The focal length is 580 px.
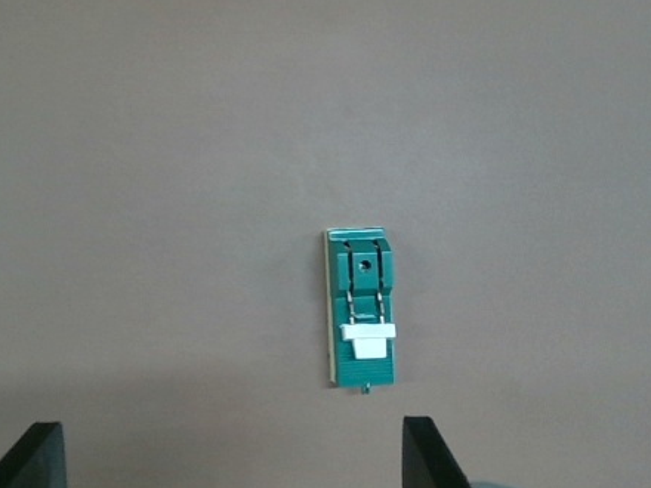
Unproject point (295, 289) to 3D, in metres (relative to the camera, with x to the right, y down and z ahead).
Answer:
(-0.025, 0.035, 0.455)

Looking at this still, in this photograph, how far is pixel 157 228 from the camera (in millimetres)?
438

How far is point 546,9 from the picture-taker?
49.7 cm

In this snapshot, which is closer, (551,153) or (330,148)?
(330,148)

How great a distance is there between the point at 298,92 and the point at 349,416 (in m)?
0.26

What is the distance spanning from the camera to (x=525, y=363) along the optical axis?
484mm

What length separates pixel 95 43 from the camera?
434 millimetres

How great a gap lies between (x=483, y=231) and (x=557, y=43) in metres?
0.17

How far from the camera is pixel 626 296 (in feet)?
1.64

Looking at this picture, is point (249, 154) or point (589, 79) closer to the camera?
point (249, 154)

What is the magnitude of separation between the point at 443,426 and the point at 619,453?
0.488 ft

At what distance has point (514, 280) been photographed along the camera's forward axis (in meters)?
0.48

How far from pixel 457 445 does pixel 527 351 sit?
0.310 ft

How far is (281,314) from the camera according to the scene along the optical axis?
1.485ft

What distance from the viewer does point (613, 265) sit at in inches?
19.67

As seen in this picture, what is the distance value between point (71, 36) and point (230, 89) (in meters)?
0.13

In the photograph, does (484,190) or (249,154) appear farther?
(484,190)

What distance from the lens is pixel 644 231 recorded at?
0.51 m

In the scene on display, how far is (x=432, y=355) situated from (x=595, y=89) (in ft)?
0.87

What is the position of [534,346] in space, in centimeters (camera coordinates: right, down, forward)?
(16.9, 8.3, 48.6)

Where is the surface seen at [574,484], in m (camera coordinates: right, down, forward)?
(0.199, 0.193, 0.488)
